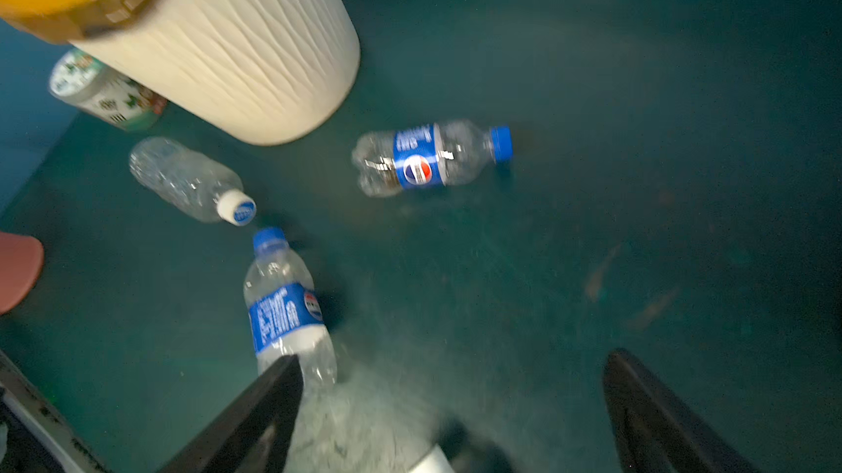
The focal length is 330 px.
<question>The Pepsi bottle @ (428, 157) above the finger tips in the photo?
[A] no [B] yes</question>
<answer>B</answer>
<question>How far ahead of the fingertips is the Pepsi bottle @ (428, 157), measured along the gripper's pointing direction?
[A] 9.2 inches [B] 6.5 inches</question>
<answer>A</answer>
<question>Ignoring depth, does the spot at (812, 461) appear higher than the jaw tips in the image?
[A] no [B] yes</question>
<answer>A</answer>
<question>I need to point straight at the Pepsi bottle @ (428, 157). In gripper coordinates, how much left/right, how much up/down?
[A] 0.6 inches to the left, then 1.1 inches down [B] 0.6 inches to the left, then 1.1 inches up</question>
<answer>A</answer>
